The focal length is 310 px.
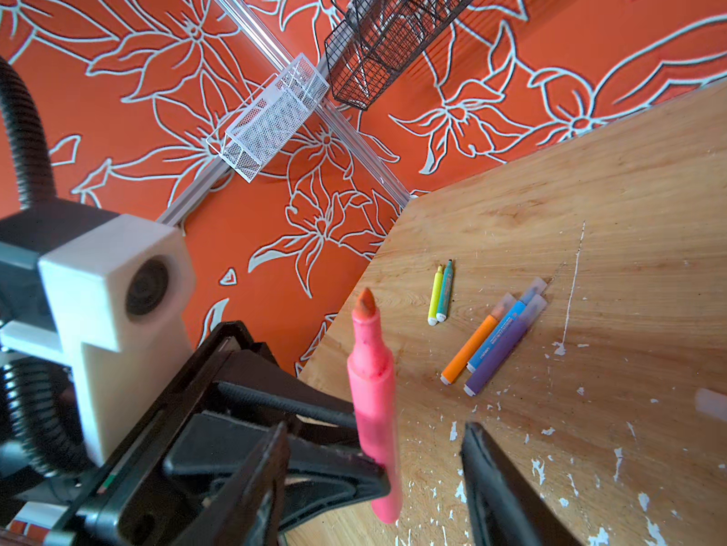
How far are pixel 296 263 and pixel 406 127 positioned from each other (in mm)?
424

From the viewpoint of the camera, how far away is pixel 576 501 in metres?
0.227

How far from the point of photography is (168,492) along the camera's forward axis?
120mm

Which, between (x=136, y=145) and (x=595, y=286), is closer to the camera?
(x=595, y=286)

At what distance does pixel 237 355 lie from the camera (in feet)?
0.511

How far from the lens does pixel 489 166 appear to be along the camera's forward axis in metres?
0.679

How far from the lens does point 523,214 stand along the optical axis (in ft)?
1.550

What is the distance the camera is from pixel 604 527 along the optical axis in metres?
0.208

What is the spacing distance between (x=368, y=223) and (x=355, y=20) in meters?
0.460

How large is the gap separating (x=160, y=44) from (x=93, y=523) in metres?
0.864

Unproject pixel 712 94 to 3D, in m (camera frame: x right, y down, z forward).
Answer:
(0.415, -0.198, 0.339)

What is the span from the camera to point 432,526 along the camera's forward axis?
298mm

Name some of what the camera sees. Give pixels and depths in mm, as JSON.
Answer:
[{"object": "yellow pen", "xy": [436, 295], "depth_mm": 496}, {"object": "bench", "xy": [657, 213], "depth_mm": 308}, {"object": "orange pen", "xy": [469, 349], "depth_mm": 377}]

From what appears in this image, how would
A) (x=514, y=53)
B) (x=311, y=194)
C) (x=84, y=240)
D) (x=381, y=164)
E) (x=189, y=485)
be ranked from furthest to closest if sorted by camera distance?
(x=381, y=164) > (x=311, y=194) > (x=514, y=53) > (x=189, y=485) > (x=84, y=240)

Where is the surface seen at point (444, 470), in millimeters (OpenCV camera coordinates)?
(85, 193, 322)

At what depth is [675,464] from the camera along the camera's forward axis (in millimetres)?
199

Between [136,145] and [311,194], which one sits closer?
[136,145]

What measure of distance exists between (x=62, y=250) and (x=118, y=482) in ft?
0.266
